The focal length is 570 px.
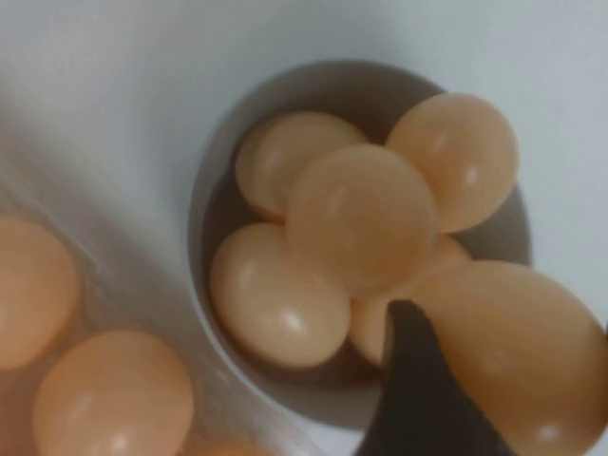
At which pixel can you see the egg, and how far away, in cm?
(518, 356), 11.6 cm

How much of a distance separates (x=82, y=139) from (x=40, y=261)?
2.72 inches

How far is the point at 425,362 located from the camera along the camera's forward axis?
0.088 meters

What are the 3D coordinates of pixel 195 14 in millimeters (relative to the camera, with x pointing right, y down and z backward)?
(-42, -91, -238)

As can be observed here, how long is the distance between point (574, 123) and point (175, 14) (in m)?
0.195

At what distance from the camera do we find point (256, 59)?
0.794ft

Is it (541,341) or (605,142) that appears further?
(605,142)

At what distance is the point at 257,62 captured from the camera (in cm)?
24.2

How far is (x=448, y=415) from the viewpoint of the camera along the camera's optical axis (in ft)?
0.239

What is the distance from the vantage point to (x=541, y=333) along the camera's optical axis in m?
0.118

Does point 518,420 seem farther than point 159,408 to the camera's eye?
No

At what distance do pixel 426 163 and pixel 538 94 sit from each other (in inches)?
5.19

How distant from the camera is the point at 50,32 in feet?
0.730

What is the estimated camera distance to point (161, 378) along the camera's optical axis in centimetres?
16.0

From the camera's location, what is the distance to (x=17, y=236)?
0.559ft

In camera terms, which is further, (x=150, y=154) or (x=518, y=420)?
(x=150, y=154)

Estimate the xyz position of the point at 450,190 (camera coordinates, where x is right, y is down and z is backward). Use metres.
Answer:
(0.049, -0.014, -0.182)

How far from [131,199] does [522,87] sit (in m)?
0.190
